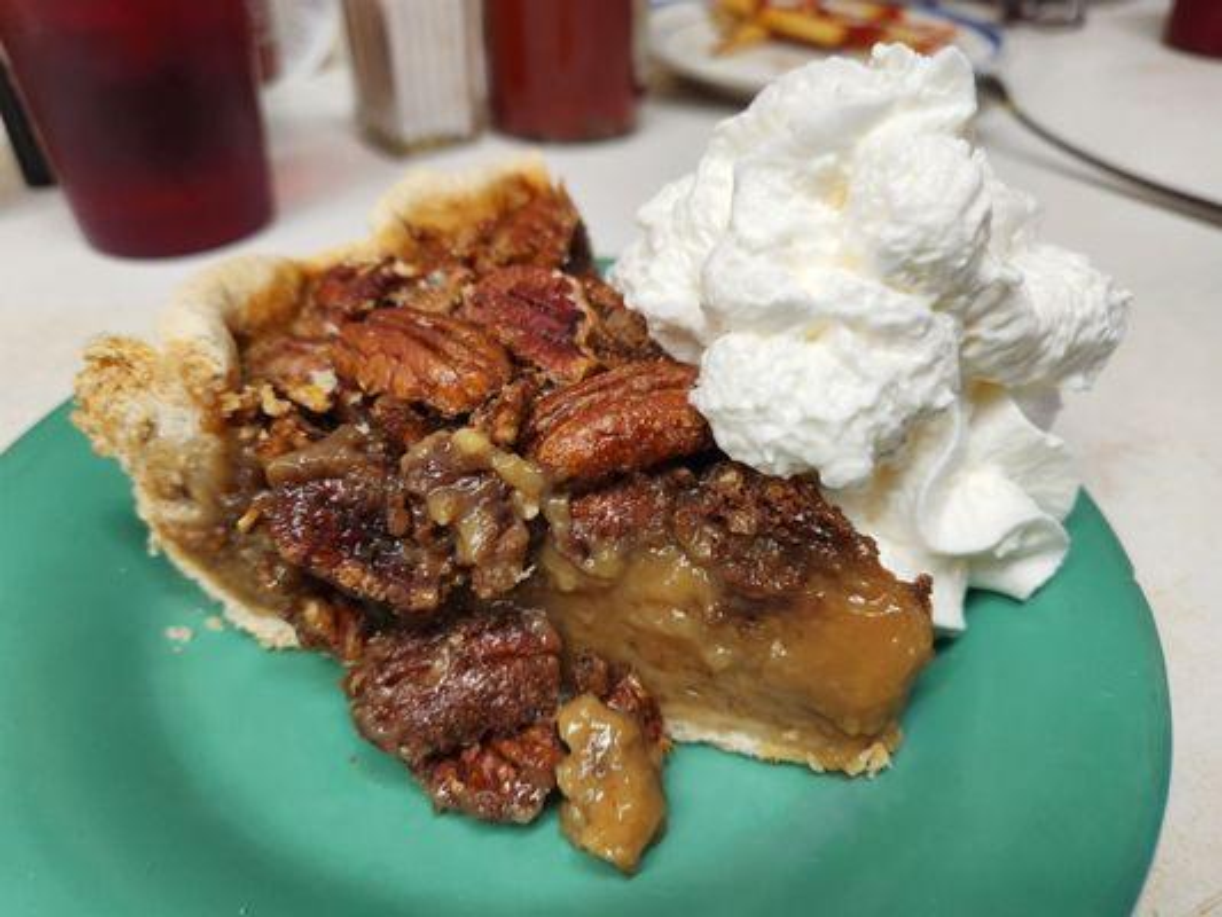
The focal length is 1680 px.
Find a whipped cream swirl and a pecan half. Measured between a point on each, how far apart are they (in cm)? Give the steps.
Whipped cream swirl: at (883, 317), depth ~ 20.6 cm
Pecan half: at (617, 422), depth ~ 21.7 cm
Difference in the image plane ~ 3.5 cm
Depth difference = 21.7 - 20.6 = 1.1 cm
Total distance = sqrt(difference in the image plane**2 + depth difference**2) = sqrt(3.5**2 + 1.1**2) = 3.7 cm
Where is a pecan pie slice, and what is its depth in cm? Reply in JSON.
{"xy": [503, 519], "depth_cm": 21.9}
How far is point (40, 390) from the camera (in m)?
0.304
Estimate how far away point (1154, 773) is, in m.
0.199
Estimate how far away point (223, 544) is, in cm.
24.0
